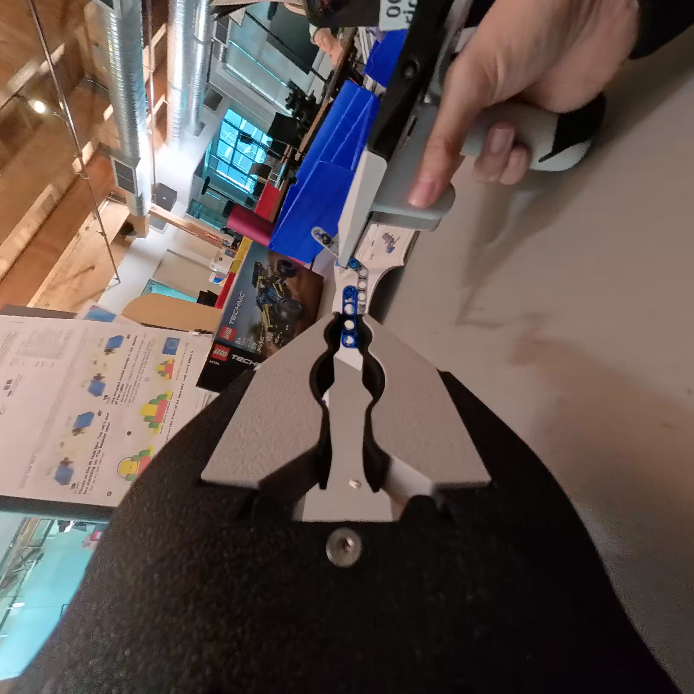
Please tell me the depth of the spot at pixel (495, 162) as seen from the camera. Use cm.
Answer:
17.4 cm
I'd like the distance from the camera to the spot at pixel (389, 110). Use cm.
Answer:
14.9 cm
If I drew a straight line from the spot at pixel (5, 461) to the spot at pixel (372, 505), how long would it be? Use cm.
Answer:
57.8 cm
